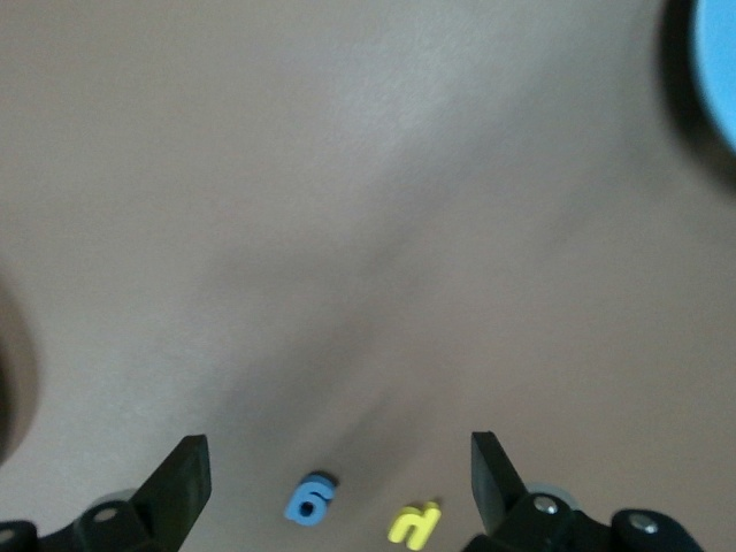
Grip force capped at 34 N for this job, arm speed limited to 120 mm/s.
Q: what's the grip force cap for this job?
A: The grip force cap is 34 N.
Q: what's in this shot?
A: A small blue 6-like piece and a yellow n-like piece lie on a plain greyish surface between two black gripper jaws, with part of a rounded blue object at the top right and a dark shape at the left edge.
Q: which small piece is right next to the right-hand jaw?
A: The yellow letter-like piece is next to the right-hand jaw.
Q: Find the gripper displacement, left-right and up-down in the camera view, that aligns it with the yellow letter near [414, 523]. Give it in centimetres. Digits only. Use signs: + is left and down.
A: (-4.1, 11.6)
